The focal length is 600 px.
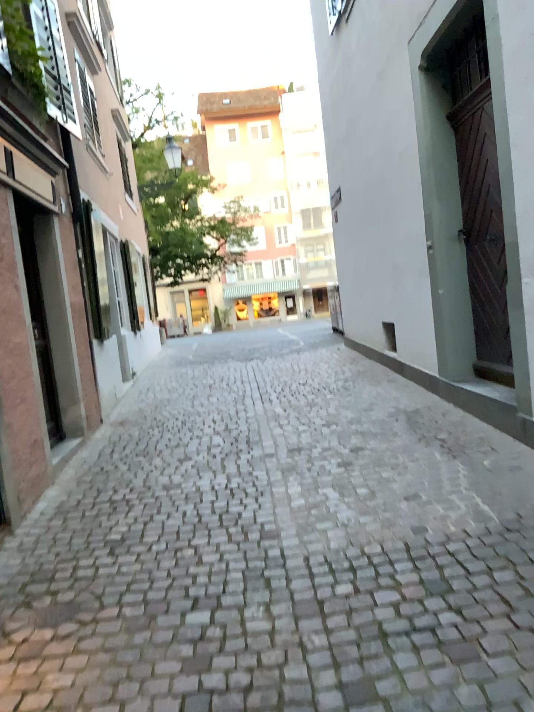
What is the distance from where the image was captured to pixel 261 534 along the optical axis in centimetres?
307

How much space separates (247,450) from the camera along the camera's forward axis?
4.66 m

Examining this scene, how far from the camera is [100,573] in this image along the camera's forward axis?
2789 millimetres

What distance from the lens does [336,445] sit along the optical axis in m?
4.43

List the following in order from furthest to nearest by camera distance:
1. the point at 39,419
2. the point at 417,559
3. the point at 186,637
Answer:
the point at 39,419 > the point at 417,559 > the point at 186,637

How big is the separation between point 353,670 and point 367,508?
4.20 ft

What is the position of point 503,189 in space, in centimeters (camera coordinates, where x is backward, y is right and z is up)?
(-358, 143, 96)

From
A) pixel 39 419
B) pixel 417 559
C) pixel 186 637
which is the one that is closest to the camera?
pixel 186 637

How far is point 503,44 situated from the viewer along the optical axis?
3.45 m

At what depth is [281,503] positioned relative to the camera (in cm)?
345

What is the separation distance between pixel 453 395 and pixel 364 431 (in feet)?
2.91

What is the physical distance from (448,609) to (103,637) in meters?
1.30

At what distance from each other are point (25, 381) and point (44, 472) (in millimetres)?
651

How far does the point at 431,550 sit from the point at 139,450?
9.46 feet

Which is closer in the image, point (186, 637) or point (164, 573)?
point (186, 637)

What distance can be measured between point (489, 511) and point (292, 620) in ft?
4.03

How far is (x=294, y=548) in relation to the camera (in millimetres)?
2875

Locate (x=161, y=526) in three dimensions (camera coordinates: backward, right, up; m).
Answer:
(-3.30, -0.58, -0.98)

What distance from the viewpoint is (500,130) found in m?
3.59

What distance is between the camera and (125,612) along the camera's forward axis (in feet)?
7.97

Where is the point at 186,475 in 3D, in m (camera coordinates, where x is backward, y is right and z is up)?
(-4.15, -0.55, -0.89)
